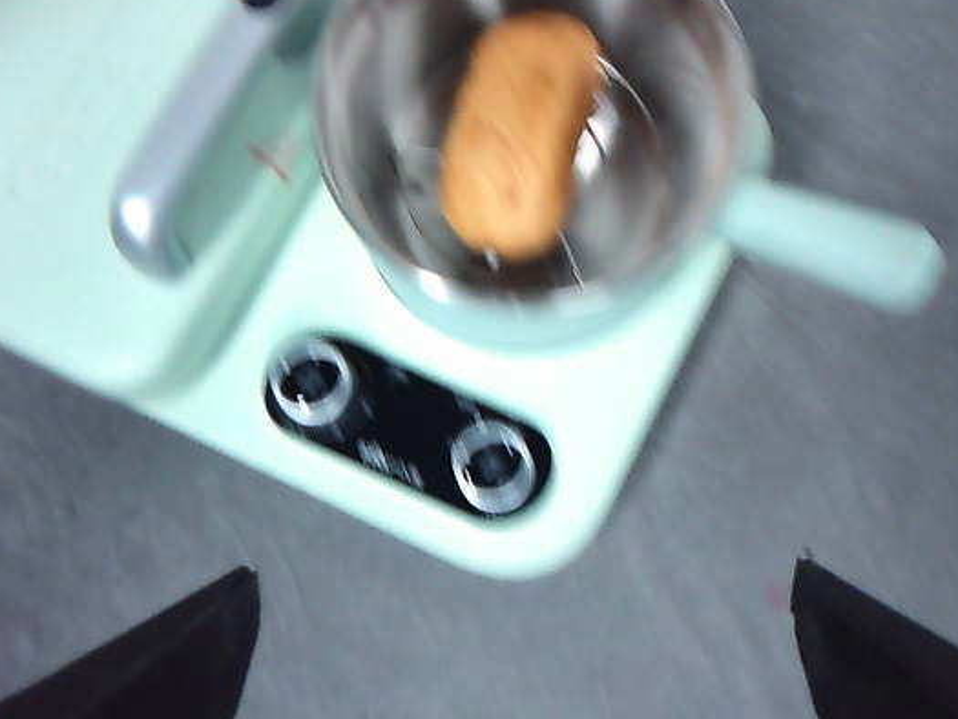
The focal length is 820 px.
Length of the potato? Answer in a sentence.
End to end, the potato spans about 9.0 centimetres.

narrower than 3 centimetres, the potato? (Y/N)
N

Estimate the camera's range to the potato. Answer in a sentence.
The potato has a depth from the camera of 28.7 centimetres.

